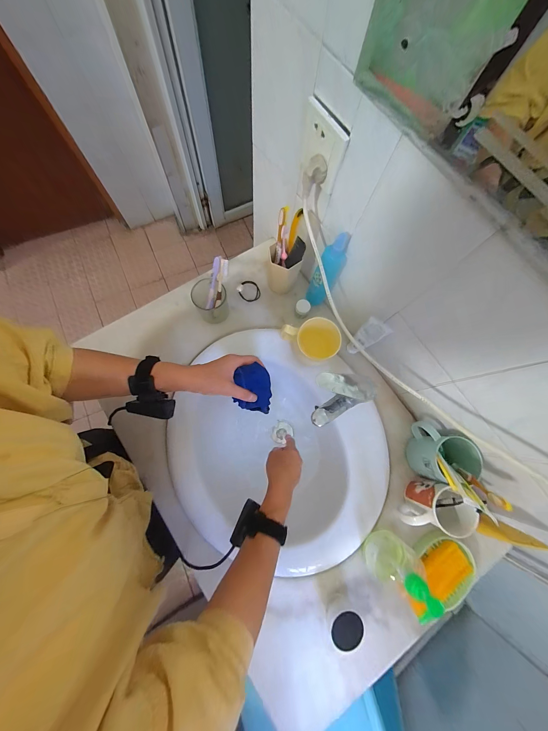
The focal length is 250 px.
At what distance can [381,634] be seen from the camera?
48.3 cm

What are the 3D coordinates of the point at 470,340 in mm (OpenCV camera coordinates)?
(285, -36, 366)

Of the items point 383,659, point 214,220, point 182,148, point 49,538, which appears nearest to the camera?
point 49,538

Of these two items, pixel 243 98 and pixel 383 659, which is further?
pixel 243 98

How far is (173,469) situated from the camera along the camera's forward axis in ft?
1.931

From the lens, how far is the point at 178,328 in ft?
1.952

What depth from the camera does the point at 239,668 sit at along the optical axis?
25.7 cm

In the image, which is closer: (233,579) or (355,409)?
(233,579)

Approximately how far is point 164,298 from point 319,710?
0.856m

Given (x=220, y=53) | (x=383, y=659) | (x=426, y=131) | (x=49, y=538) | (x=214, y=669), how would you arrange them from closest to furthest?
(x=49, y=538) → (x=214, y=669) → (x=426, y=131) → (x=383, y=659) → (x=220, y=53)

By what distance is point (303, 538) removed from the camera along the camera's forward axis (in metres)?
0.494

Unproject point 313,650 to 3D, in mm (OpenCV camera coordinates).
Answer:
(73, 524, 466)

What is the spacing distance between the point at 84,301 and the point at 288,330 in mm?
1460

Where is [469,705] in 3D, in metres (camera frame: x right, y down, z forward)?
(0.647, 1.127, 0.839)

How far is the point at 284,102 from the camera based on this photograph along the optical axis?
1.417 feet

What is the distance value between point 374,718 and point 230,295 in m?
1.218

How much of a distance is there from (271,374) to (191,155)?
1.273m

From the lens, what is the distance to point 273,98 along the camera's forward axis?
0.437 meters

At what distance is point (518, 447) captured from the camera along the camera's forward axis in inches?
15.26

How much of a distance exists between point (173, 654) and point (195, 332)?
1.676ft

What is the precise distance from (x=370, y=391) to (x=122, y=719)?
1.442 feet

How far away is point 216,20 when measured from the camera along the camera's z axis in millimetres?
625

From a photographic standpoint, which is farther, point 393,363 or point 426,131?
point 393,363
